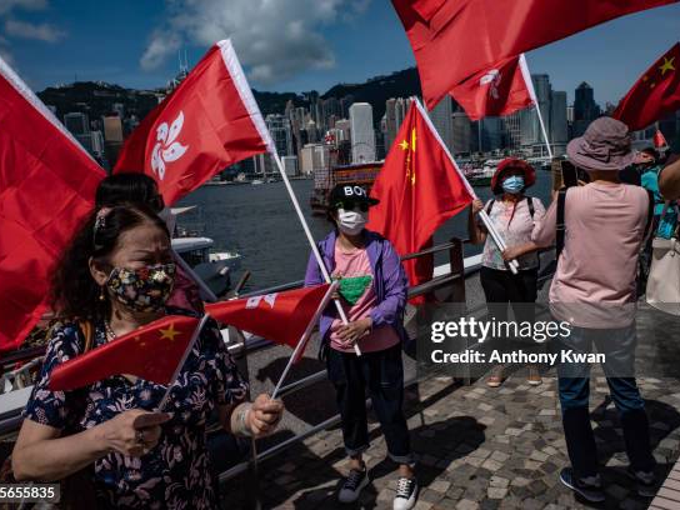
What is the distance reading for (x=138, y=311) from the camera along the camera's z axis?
177cm

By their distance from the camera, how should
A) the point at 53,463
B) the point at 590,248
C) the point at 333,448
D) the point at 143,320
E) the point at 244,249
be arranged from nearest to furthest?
the point at 53,463, the point at 143,320, the point at 590,248, the point at 333,448, the point at 244,249

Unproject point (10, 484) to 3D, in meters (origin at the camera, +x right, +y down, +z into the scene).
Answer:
(-1.07, 0.74, 1.74)

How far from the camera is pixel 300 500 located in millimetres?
3408

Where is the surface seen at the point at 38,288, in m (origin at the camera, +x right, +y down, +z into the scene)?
(-1.83, 0.20, 3.25)

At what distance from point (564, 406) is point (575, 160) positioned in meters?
1.40

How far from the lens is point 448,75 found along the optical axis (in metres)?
3.06

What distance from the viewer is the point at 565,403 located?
9.92 ft

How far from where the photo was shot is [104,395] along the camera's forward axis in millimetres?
1698

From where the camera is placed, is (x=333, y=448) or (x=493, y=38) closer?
(x=493, y=38)

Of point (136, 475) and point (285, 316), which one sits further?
point (285, 316)

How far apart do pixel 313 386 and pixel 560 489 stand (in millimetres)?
1959

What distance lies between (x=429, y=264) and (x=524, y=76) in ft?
7.85

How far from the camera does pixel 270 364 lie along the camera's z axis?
4137 millimetres

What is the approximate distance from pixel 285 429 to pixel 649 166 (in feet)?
23.8

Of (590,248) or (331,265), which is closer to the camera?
(590,248)

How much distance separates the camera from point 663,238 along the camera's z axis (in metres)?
3.03

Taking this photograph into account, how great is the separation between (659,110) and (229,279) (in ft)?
97.3

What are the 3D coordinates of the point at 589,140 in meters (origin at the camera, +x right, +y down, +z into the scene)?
(1.32, -0.60, 2.79)

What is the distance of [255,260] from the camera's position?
46.3 m

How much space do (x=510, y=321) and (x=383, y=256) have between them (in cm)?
235

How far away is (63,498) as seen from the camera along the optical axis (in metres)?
1.60

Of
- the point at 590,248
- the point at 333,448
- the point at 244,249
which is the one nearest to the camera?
the point at 590,248
